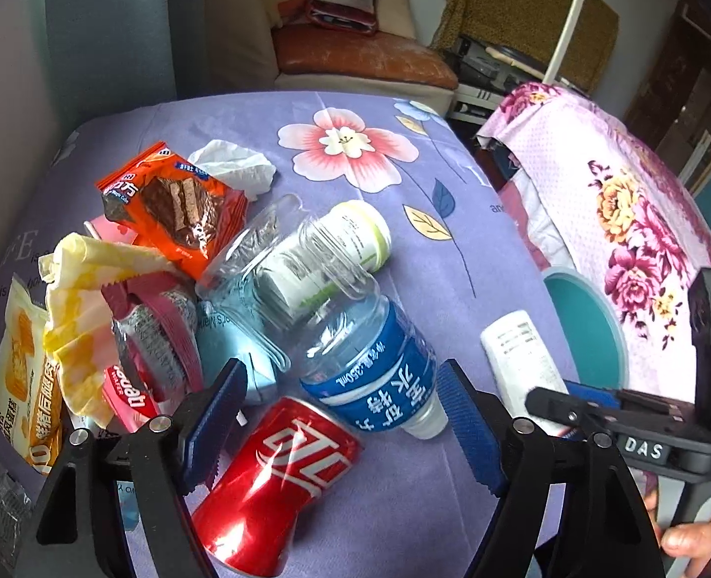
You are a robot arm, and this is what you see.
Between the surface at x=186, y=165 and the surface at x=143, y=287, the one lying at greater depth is the surface at x=186, y=165.
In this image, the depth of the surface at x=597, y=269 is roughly eighteen inches.
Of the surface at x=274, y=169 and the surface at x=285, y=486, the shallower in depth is the surface at x=285, y=486.
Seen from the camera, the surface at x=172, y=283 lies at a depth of five inches.
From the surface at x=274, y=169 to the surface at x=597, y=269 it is twenty-three inches.
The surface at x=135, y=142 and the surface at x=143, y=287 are twelve inches apart.
